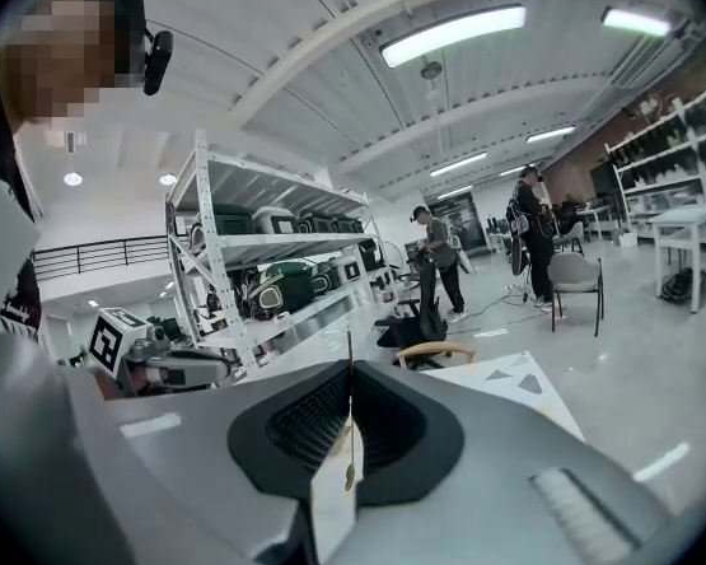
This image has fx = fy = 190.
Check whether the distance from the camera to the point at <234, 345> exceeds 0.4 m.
yep
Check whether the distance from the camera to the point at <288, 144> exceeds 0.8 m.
yep
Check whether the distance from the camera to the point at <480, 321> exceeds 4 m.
nope
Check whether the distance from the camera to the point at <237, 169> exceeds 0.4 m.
yep
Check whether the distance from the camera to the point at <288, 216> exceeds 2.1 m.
nope
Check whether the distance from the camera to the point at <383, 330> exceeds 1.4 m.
yep
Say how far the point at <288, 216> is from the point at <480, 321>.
2.41 m
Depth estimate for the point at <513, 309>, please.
2.00 m
